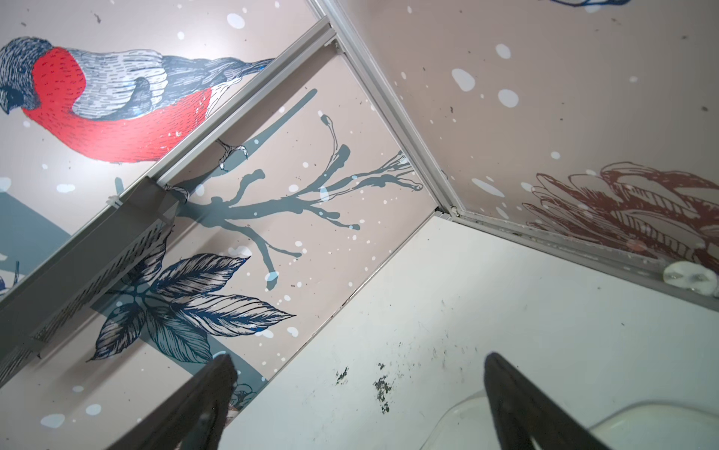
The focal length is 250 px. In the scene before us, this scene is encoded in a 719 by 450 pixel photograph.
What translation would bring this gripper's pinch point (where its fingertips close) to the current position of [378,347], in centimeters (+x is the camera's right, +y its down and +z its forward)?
(3.3, 14.3, 31.8)

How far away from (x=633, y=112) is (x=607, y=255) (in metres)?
0.210

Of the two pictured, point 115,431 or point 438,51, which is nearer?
point 438,51

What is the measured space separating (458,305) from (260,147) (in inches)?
17.25

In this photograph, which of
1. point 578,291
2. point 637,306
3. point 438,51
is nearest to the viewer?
point 637,306

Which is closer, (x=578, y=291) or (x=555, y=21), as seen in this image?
(x=555, y=21)

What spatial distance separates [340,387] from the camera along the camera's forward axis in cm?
40.4

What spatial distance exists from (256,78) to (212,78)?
0.091 m

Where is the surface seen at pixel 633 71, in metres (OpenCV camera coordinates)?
(0.204, -0.104, 0.186)

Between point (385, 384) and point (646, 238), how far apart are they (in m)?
0.355

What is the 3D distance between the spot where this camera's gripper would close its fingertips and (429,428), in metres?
0.265

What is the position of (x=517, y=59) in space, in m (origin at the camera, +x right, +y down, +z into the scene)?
(0.155, -0.147, 0.245)

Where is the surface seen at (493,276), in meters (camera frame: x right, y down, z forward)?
(0.195, 0.076, 0.366)

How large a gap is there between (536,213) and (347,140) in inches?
14.37

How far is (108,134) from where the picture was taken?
42.5 cm

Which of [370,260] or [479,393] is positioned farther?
[370,260]

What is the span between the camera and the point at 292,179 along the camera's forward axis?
0.523m

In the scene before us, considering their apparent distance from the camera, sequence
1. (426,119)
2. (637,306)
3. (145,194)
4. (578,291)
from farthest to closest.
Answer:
(426,119)
(145,194)
(578,291)
(637,306)

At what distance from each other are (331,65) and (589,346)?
1.783 ft

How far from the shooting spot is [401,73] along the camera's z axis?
1.379ft

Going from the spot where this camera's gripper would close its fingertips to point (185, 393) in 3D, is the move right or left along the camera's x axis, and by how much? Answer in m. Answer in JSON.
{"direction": "left", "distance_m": 0.049}

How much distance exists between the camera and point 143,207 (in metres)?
0.331

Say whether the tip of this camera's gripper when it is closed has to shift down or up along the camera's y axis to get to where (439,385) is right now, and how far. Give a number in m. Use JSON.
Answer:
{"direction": "down", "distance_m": 0.137}

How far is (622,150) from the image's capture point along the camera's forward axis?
0.764 feet

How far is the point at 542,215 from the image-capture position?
1.283 feet

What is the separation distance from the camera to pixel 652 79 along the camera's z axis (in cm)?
18.1

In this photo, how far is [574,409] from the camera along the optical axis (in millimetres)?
220
